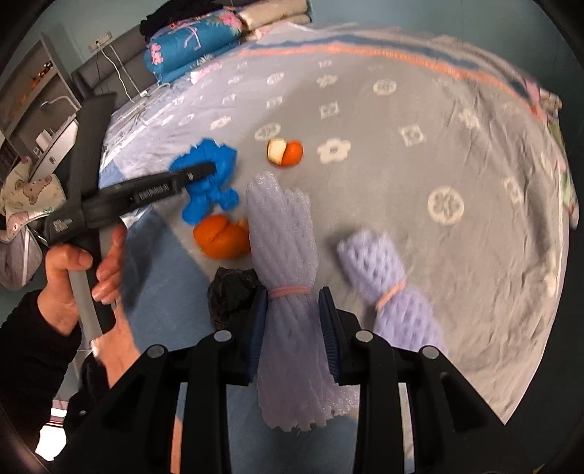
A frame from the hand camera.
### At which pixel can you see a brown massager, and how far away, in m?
I can't answer that: there isn't a brown massager in the photo.

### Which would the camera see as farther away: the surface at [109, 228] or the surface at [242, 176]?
I'd go with the surface at [242, 176].

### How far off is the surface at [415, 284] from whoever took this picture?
0.172 m.

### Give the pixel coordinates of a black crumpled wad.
[230, 294]

